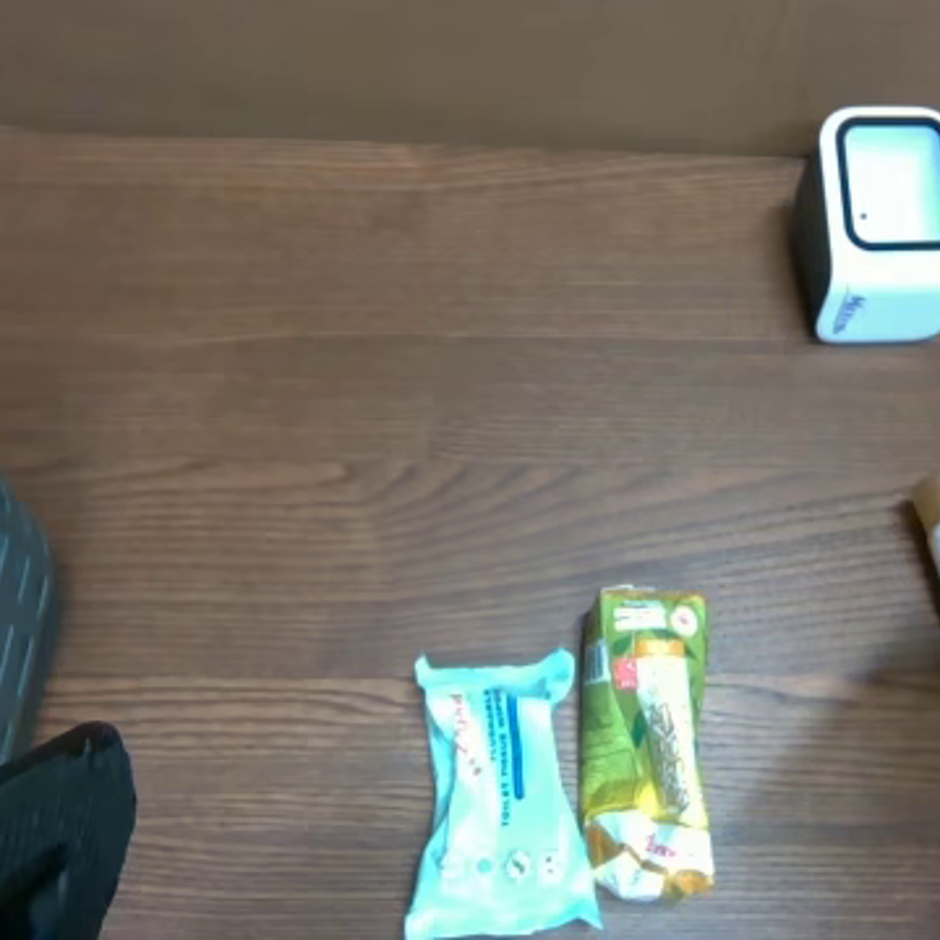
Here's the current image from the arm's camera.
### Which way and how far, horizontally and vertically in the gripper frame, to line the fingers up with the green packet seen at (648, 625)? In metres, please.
0.04 m to the right; 0.17 m down

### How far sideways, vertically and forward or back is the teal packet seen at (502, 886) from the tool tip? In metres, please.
0.03 m to the left; 0.25 m down; 0.18 m forward

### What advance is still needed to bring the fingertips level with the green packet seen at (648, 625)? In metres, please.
0.26 m

